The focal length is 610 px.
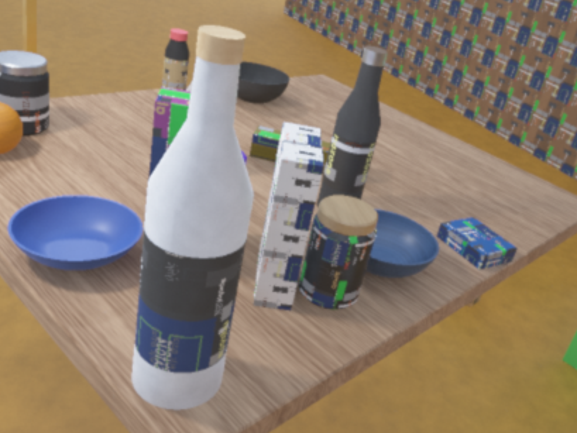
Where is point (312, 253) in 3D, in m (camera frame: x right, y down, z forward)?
(0.025, 0.038, 0.639)

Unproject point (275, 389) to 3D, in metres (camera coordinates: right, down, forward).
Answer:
(-0.011, 0.154, 0.546)

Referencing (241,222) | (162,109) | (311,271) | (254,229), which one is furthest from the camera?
(254,229)

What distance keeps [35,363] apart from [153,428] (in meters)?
1.178

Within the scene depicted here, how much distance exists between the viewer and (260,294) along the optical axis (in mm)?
636

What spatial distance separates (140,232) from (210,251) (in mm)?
250

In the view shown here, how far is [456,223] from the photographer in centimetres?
84.2

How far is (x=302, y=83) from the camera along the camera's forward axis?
1363 mm

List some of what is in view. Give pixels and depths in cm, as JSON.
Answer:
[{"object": "box", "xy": [476, 243], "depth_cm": 80.1}, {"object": "bowl", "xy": [260, 75], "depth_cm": 124.9}, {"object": "bottle", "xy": [356, 131], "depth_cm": 78.3}]

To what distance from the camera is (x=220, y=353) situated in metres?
0.505

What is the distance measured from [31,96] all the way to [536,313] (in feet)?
5.952

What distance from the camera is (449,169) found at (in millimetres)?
1076

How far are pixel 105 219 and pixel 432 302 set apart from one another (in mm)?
388

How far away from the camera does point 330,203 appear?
2.082ft

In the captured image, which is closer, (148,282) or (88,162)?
(148,282)

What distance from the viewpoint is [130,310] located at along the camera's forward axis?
1.986 feet

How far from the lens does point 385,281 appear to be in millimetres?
727

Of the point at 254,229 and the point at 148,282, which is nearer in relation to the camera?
the point at 148,282
